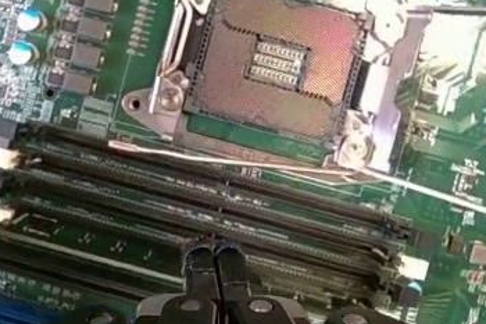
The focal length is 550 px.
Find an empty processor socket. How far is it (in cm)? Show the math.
Position in the image: (274, 60)
Opposite edges: (202, 44), (355, 81)
Size in the image = sqrt((355 - 202)^2 + (81 - 44)^2) = 157 px
Real size ≈ 5.8 cm
Depth = focal length * real size / size in the image = 550 * 5.8 / 157 = 20.3 cm
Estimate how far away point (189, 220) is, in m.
0.203
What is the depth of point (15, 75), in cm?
20.7
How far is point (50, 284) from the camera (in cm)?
20.1
